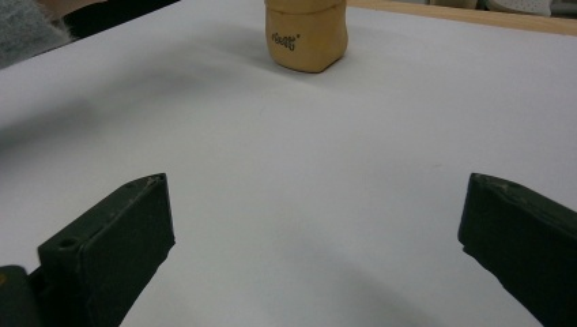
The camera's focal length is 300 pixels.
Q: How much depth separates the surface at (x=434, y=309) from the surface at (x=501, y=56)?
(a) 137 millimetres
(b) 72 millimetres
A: (a) 137 millimetres
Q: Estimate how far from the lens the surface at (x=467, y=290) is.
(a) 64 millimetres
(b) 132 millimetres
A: (b) 132 millimetres
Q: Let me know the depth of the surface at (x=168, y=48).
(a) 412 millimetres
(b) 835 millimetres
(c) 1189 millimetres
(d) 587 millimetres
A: (a) 412 millimetres
